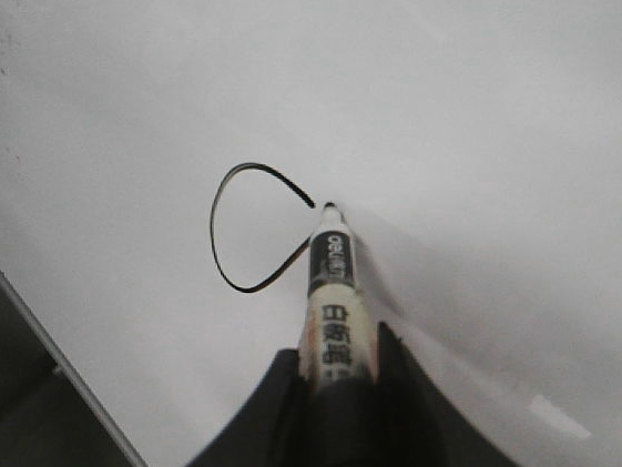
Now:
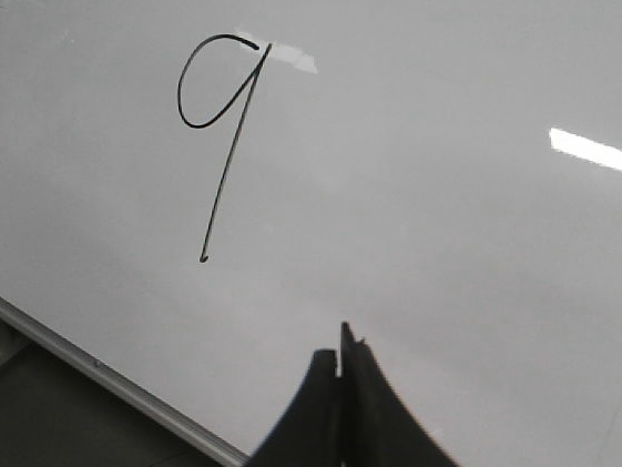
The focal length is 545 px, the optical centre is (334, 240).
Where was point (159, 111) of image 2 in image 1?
[191, 243]
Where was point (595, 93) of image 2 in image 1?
out of view
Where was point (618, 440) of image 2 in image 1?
out of view
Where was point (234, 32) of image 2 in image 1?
[279, 165]
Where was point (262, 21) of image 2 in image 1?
[319, 160]
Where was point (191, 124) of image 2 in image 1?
[229, 278]
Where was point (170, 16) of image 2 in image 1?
[192, 110]
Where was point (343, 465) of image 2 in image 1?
on the gripper
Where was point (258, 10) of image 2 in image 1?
[314, 139]
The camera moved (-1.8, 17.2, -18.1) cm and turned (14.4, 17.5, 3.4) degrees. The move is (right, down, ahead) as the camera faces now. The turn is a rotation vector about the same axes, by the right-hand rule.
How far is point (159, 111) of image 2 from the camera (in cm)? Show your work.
In image 1: (191, 243)
Lens distortion: small
Corrected for the turn = (191, 243) rotated by (-14.4, -17.5, -3.4) degrees = (-15, 411)
Parallax in y = 411 − 111 = 300 px
Pixels from centre = 411 − 240 = 171 px
Depth = (focal length × move down − pixels from centre × move ahead) ÷ parallax = (545 × 17.2 − 171 × (-18.1)) ÷ 300 = (9374 − (-3095.1)) ÷ 300 = 12469.1 ÷ 300 = 41.6 cm
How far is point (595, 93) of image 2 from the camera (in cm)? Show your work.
In image 1: out of view, so can't triangulate
Depth by eye ≈ 29.4 cm
